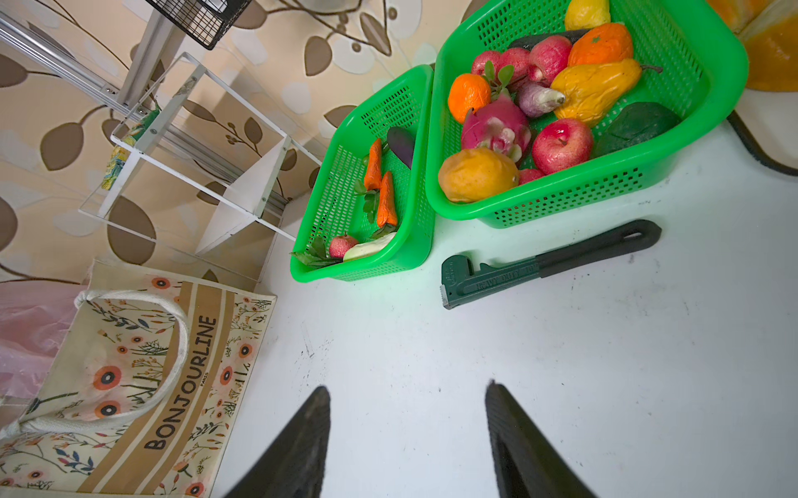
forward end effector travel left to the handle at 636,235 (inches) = 6.8
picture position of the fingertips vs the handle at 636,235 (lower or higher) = lower
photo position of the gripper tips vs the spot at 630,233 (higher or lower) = lower
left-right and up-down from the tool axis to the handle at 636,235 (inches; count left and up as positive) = [-8.5, -1.0]
